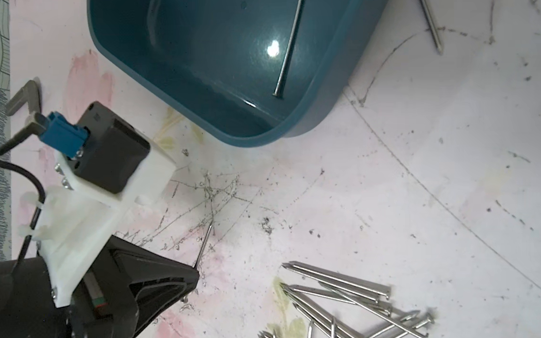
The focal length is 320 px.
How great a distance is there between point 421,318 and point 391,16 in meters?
0.180

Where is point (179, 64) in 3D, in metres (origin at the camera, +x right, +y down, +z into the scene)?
(-0.089, -0.092, 0.309)

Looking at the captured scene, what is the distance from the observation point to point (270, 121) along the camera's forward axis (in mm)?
257

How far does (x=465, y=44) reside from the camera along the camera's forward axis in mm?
202

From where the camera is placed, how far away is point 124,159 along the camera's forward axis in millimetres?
148

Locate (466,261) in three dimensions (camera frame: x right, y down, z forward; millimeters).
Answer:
(113, 52, 197)

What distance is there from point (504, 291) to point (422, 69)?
0.420 feet

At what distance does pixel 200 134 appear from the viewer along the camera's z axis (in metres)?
0.302

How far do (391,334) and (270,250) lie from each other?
0.101m

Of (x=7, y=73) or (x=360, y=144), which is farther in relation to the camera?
(x=7, y=73)

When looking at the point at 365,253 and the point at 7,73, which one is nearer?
the point at 365,253

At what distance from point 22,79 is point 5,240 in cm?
29.7

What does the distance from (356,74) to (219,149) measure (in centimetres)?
12.8

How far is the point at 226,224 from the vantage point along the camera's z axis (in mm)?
284

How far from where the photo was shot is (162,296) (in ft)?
0.742

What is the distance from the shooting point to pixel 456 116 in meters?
0.202

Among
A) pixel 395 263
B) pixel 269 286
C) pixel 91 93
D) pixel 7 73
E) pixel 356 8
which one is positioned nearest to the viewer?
pixel 356 8

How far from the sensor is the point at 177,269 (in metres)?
0.226

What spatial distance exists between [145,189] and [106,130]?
3.4 cm

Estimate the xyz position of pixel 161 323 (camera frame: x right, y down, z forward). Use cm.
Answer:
(-12.0, 15.7, 32.6)

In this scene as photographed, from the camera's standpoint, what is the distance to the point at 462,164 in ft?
0.657

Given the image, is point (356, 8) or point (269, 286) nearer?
point (356, 8)

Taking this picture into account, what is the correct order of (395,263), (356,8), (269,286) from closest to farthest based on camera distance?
(356,8) → (395,263) → (269,286)
